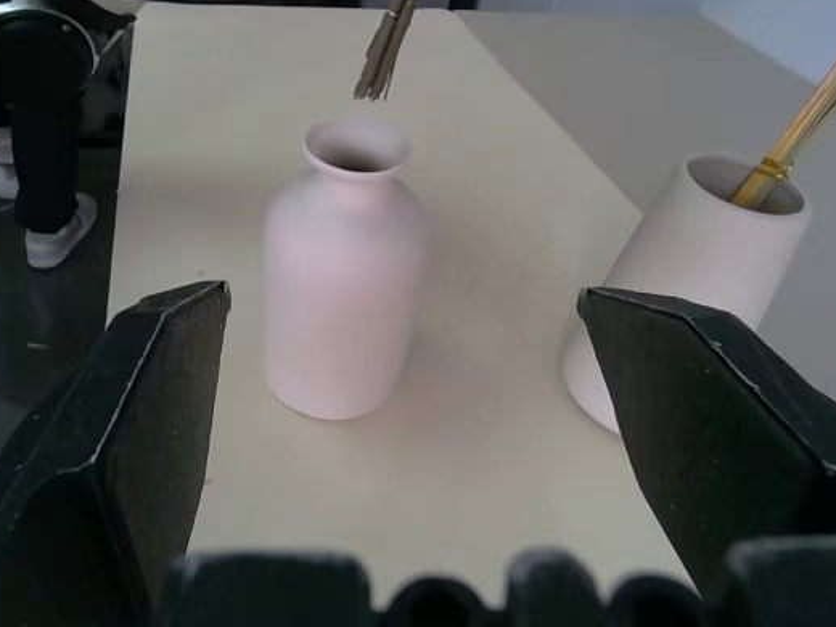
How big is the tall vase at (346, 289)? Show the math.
Actual size ≈ 14.4 cm
Opposite edges: (346, 119), (346, 418)
Apparent size = 418 - 119 = 299 px
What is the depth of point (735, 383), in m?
0.067
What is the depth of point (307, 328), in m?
0.282
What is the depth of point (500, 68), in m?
0.727
